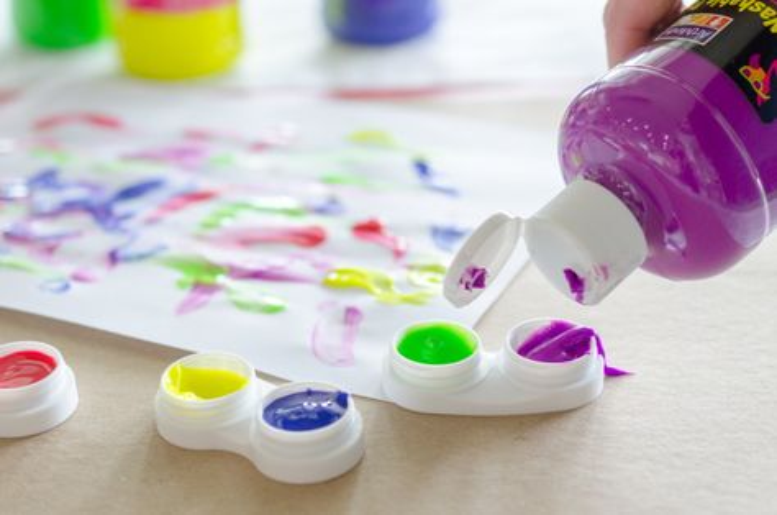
the white contact lens case at (494, 379) measured width - 1.0 inches
the white flip-top cap at (586, 241) width across - 1.1 inches
the white contact lens case at (494, 379) camera depth - 21.3 inches
approx. length of the white contact lens case at (494, 379) - 2.5 inches
distance camera to the white flip-top cap at (586, 241) - 19.7 inches
